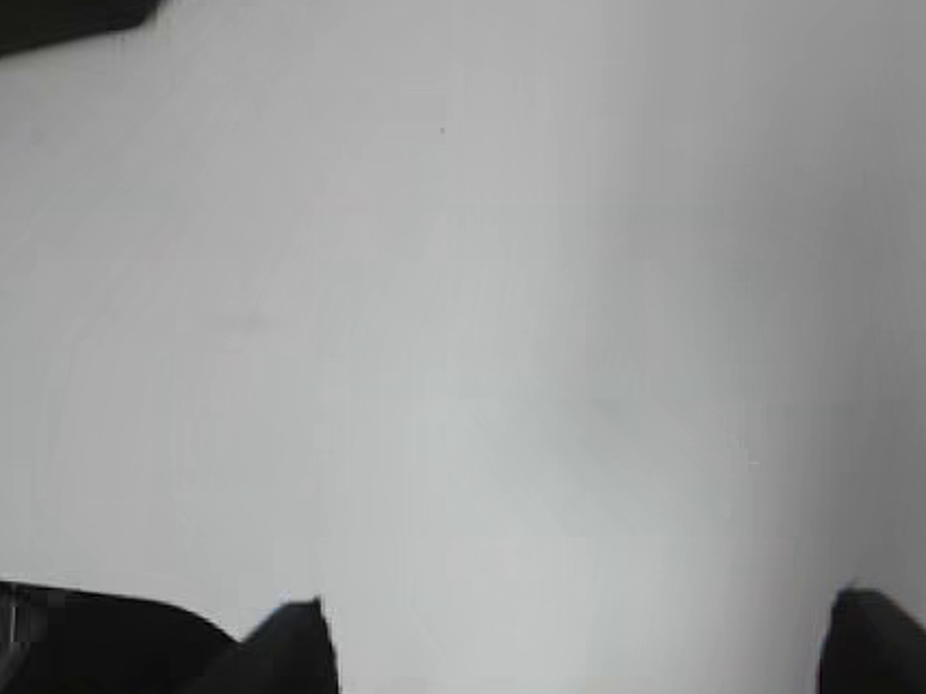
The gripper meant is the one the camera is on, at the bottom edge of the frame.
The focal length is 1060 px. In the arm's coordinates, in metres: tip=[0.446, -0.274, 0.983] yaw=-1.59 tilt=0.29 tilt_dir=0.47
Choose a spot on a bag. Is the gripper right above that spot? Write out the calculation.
Bag: at (11, 16)
Where the gripper would land: (662, 428)
Gap right in the picture ≈ -0.183 m
Gap up in the picture ≈ 0.119 m
Picture right, in the arm's axes = (cos(yaw), sin(yaw)) = (cos(-1.59), sin(-1.59)) = (-0.019, -1.000)
Picture up, in the arm's axes = (-sin(yaw), cos(yaw)) = (1.000, -0.019)
Move = gap right × picture right + gap up × picture up = -0.183 × (-0.019, -1.000) + 0.119 × (1.000, -0.019) = (0.122, 0.181) m
Target = tip + move = (0.446, -0.274) + (0.122, 0.181) = (0.568, -0.093) m
Distance to move = √(0.122² + 0.181²) = 0.218 m
Lined up (within 0.02 m)? 0.218 ≥ 0.02, so no
